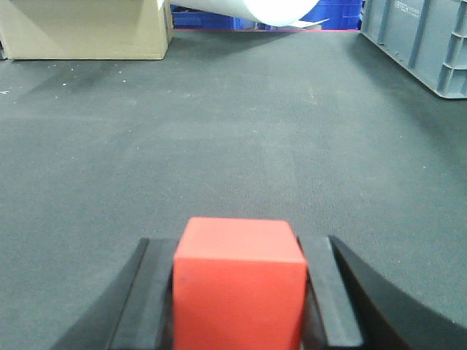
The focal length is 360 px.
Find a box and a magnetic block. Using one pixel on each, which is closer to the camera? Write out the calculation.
Box: pixel (44, 29), depth ~ 96.9 cm
Magnetic block: pixel (241, 269), depth ~ 8.8 cm
Compare the depths: 8.8 < 96.9
Answer: magnetic block
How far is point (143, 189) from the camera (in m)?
0.527
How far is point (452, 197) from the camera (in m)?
0.493
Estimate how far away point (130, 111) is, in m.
0.748
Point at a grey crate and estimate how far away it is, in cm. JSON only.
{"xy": [422, 33], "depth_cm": 81.1}
